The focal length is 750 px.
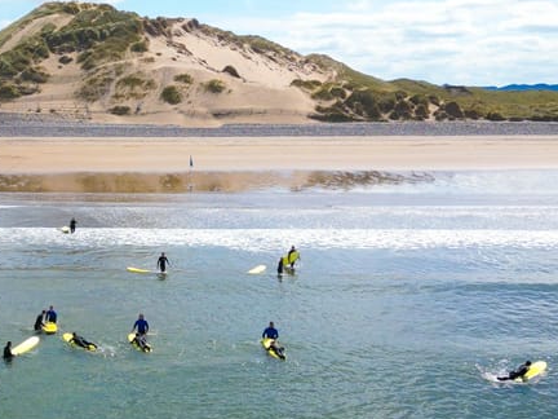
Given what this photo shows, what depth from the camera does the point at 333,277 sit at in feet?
99.2

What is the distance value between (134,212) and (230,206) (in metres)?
5.69

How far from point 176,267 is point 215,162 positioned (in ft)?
105

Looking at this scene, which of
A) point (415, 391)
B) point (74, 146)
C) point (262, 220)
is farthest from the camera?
point (74, 146)

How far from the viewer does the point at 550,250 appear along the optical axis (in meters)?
35.8

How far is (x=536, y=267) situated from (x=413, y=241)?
5620 mm

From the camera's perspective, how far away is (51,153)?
216 feet

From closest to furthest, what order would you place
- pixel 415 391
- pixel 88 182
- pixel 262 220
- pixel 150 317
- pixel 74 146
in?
1. pixel 415 391
2. pixel 150 317
3. pixel 262 220
4. pixel 88 182
5. pixel 74 146

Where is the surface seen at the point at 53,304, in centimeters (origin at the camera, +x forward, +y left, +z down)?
(2550, 785, 332)

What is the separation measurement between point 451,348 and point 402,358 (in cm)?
184

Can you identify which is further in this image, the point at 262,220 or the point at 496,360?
the point at 262,220

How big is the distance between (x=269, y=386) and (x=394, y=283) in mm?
10898

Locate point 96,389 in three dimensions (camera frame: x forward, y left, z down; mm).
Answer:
(19328, 4795, 4745)

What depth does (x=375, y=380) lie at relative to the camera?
2078 cm

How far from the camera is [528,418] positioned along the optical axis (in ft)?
63.1

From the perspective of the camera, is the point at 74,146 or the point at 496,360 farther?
the point at 74,146

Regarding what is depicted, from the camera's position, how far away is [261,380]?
20.3m

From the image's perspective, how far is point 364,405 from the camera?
1921 centimetres

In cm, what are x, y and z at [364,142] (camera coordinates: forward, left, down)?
(7856, -845, -672)

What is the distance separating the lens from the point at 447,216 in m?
42.0

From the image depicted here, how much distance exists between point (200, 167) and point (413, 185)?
16507mm

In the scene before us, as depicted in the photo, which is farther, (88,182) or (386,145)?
(386,145)

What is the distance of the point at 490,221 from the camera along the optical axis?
40.9 meters
